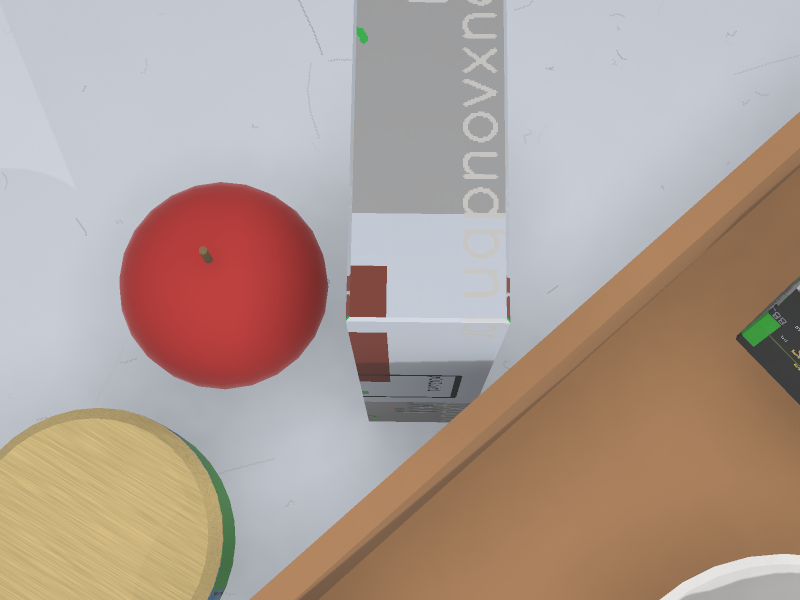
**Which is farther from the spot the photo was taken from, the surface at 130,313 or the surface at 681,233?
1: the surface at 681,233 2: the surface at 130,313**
2

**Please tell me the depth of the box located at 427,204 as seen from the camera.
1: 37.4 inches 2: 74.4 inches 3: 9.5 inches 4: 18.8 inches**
3

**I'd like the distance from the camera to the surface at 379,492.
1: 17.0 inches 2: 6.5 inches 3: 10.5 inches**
3

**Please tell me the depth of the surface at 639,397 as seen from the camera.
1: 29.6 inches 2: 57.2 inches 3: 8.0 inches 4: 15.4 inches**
4

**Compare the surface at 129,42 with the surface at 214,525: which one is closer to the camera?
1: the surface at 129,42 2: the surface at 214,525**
2

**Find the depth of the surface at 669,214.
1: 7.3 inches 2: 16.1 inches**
2

